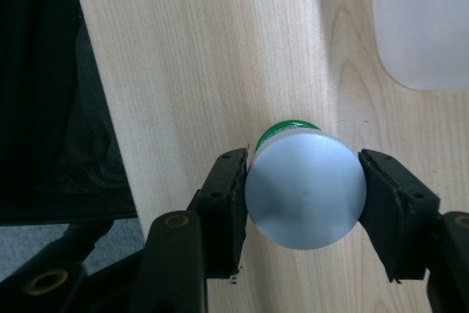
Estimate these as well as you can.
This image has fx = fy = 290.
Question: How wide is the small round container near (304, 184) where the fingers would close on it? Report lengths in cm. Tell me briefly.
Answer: About 3.8cm.

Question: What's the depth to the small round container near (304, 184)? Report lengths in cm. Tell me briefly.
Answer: The camera is 8.9cm from the small round container near (304, 184).

